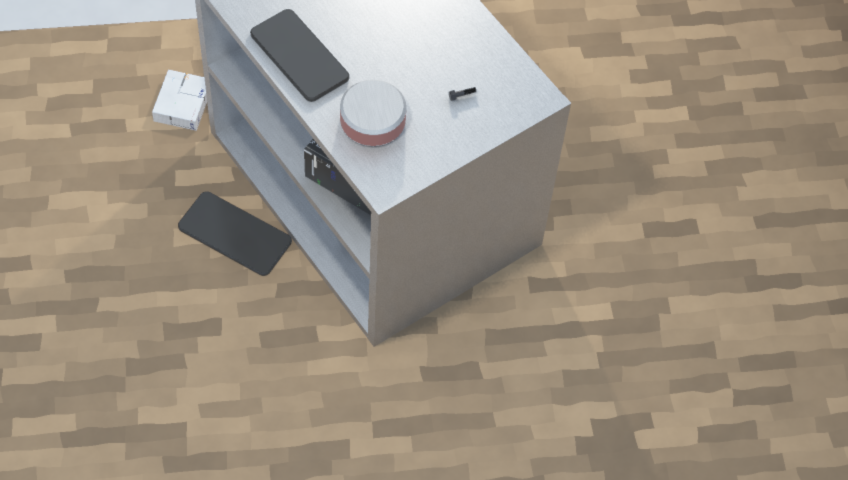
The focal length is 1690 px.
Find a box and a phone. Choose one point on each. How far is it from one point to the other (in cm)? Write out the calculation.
Box: at (181, 100), depth ≈ 259.9 cm
Phone: at (235, 233), depth ≈ 250.6 cm
Gap in the image plane ≈ 22.6 cm
Depth gap = 259.9 - 250.6 = 9.3 cm
Total distance = √(gap in the image plane² + depth gap²) = √(22.6² + 9.3²) = 24.4 cm
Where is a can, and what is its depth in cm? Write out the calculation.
Pixel: (373, 112)
Edges: (340, 113), (405, 113)
Size in the image = 405 - 340 = 65 px
Real size ≈ 8.3 cm
Depth = focal length · real size / size in the image = 1690 · 8.3 / 65 = 215.8 cm
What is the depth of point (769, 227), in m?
2.560
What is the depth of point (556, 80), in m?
2.680
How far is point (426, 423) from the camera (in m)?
2.375
